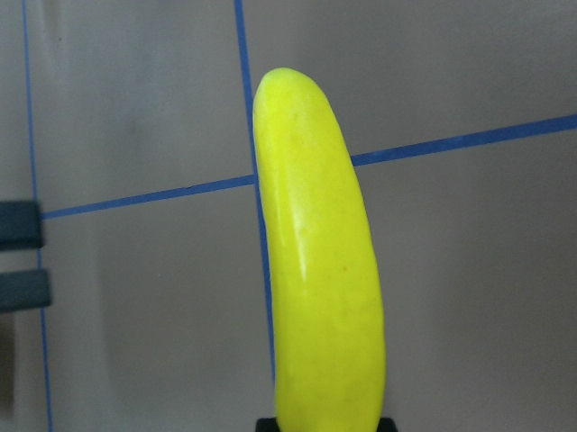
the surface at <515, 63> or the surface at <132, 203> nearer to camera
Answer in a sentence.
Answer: Comparing how far the surface at <515, 63> and the surface at <132, 203> are from the camera, the nearer is the surface at <515, 63>.
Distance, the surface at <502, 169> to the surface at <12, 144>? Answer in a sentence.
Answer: From the surface at <502, 169> to the surface at <12, 144> it is 69.1 cm.
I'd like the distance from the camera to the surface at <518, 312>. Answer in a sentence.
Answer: The estimated depth of the surface at <518, 312> from the camera is 31.0 cm.
